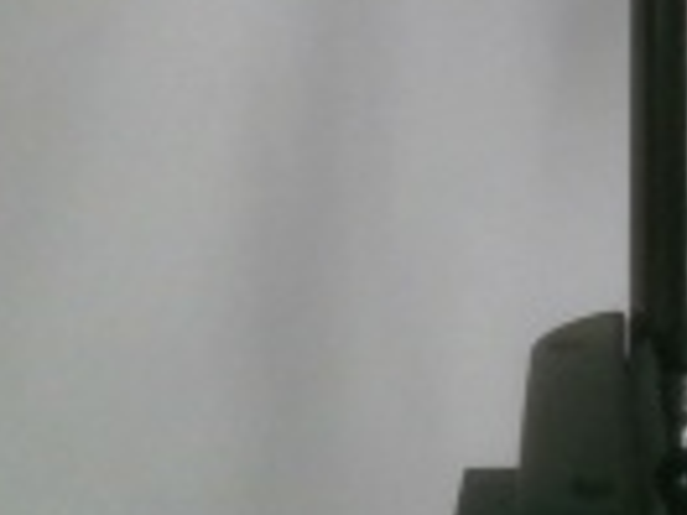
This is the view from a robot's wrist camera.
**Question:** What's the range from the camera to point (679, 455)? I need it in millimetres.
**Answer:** Approx. 86 millimetres.

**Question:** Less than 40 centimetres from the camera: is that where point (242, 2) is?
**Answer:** Yes.

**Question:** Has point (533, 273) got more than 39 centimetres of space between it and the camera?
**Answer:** No.

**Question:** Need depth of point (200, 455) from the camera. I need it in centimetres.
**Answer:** Approx. 18.1 centimetres.

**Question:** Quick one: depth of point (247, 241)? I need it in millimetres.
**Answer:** Approx. 189 millimetres.

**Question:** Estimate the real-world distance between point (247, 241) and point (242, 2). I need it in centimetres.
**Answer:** Approx. 4.2 centimetres.

